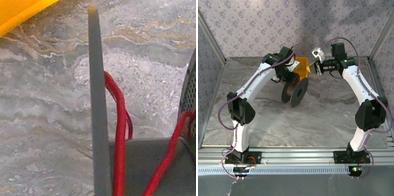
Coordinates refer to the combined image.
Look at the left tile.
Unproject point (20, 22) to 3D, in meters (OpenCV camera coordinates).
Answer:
(-0.062, -0.060, 0.257)

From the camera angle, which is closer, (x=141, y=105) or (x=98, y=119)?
(x=98, y=119)

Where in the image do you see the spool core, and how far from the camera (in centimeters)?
(193, 193), 11.5 centimeters

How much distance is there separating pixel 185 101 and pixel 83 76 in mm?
122

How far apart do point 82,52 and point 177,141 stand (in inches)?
6.79

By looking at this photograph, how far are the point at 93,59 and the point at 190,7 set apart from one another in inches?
9.62

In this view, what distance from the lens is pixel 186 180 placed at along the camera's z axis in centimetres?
11.8

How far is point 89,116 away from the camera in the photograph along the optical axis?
11.19 inches

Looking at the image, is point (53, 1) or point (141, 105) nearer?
point (53, 1)

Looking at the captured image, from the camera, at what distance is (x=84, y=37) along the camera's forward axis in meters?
0.288

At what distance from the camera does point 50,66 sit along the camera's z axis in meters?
0.285

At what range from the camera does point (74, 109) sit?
284 millimetres

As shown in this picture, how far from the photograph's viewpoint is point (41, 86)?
28.3cm

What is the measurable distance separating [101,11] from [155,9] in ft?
0.165

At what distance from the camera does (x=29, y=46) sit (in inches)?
11.20

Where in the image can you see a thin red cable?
[119, 146]

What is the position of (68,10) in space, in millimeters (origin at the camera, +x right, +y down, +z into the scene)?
(-26, -77, 288)

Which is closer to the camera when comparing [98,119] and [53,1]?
[98,119]

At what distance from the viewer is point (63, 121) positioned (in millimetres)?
282
